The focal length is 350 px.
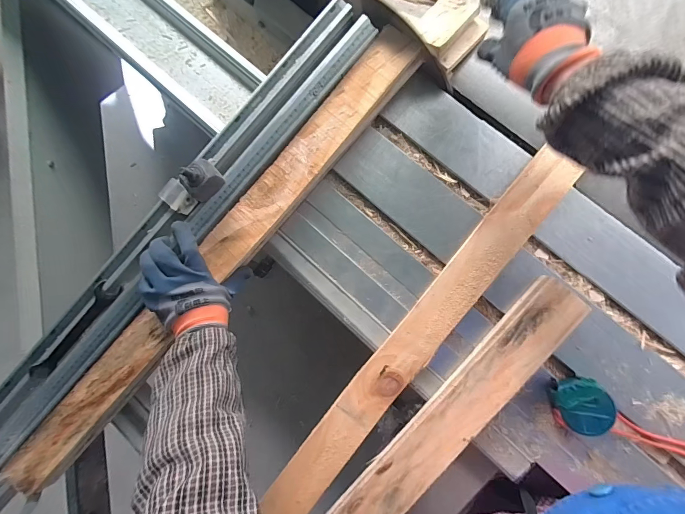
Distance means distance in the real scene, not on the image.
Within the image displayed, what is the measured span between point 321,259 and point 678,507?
408mm

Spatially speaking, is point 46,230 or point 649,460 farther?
point 46,230

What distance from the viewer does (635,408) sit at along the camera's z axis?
1.509ft

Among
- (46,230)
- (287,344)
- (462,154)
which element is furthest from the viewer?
(46,230)

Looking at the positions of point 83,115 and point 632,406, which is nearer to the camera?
point 632,406

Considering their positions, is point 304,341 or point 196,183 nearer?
point 196,183

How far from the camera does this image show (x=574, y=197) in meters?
0.477

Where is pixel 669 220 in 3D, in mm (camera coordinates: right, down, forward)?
(264, -29, 289)

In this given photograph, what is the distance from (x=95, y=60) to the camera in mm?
1253

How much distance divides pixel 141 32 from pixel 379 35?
0.543 meters

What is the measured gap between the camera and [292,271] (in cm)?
53.5

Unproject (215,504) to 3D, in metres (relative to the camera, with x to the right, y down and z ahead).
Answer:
(-0.107, 0.209, 0.296)

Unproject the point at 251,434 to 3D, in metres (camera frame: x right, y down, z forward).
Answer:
(-0.135, 0.263, 0.519)

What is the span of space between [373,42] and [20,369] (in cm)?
67.1

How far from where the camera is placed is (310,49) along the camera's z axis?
481mm

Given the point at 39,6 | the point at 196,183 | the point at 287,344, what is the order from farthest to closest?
the point at 39,6, the point at 287,344, the point at 196,183

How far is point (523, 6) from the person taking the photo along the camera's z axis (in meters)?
0.350

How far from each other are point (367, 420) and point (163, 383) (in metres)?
0.266

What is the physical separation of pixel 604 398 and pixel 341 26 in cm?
59.4

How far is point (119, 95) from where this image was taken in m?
1.515

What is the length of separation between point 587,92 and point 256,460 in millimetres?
593

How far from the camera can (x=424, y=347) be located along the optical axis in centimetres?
47.4

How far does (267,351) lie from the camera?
1.798ft
